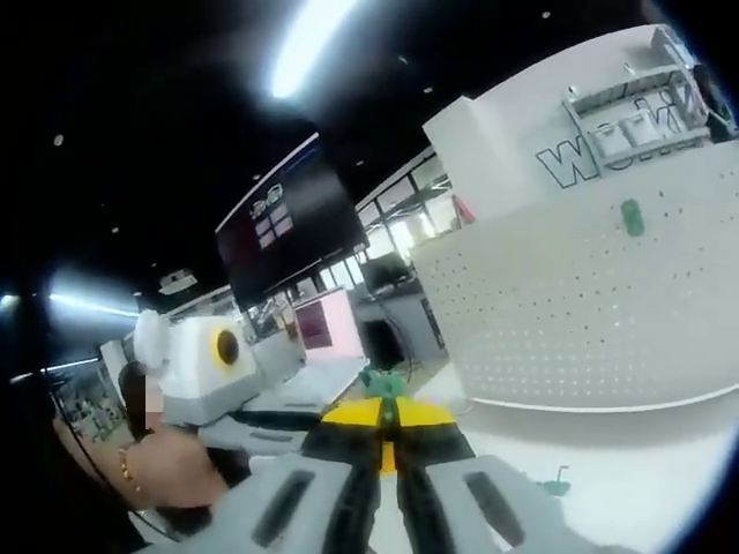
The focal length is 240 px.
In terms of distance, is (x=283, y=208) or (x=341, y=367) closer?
(x=283, y=208)

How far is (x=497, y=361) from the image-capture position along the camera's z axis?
0.408m

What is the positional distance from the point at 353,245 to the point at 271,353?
3.517 m

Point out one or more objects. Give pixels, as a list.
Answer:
- green hook assembly (385,381)
- plate (601,313)

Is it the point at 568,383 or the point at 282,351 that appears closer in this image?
the point at 568,383

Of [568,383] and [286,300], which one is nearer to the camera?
[568,383]

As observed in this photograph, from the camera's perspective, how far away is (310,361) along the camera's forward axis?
884 millimetres

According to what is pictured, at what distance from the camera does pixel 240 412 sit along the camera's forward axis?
0.414ft

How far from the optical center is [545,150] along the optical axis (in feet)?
6.189

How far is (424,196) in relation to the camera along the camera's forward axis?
398.8 cm

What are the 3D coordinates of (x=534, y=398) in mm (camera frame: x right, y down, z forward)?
(282, 219, 362)

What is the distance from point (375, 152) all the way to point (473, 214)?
1.692m

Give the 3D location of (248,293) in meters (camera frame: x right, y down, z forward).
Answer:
(-0.485, 0.038, 0.776)

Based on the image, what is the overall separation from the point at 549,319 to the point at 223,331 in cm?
38.9

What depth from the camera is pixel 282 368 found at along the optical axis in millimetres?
3368

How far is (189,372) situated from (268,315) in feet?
16.262

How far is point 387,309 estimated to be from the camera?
271.0cm

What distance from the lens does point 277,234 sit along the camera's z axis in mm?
667
